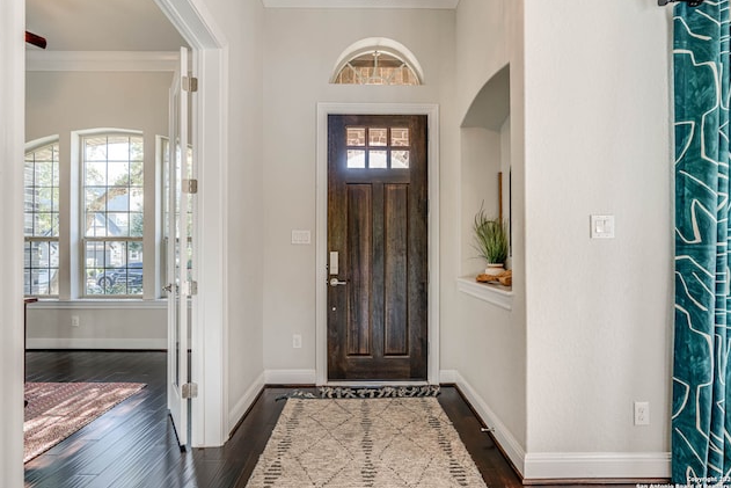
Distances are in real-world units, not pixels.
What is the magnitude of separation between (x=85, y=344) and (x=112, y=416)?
2.34 m

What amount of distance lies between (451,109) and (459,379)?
226cm

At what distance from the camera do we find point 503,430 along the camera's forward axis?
245 cm

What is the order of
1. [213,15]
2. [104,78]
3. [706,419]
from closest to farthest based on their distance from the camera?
[706,419]
[213,15]
[104,78]

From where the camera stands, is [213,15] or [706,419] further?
[213,15]

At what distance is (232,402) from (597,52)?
2883mm

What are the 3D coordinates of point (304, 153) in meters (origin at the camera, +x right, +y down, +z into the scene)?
(-0.52, -0.77, 3.65)

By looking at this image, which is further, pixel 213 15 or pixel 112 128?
pixel 112 128

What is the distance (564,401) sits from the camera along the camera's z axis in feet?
7.07

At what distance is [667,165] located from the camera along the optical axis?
2.16 metres

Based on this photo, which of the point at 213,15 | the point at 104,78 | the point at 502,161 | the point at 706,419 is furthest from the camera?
the point at 104,78

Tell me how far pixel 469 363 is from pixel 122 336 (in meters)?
3.86

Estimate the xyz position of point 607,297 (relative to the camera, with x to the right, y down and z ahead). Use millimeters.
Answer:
(1213, 267, 2159)

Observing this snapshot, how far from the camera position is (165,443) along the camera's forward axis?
2.56 meters

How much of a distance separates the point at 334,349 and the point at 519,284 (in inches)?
74.2

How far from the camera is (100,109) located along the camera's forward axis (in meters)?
4.87

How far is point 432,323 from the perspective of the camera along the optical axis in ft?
11.9

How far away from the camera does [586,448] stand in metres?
2.15

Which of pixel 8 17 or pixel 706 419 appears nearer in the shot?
pixel 8 17

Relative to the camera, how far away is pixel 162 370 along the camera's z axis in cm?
410

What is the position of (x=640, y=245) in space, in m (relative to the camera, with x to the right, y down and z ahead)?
(1.37, 0.01, 2.15)

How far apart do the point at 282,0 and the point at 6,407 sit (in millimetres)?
3566

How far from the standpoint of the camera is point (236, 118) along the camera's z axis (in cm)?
285
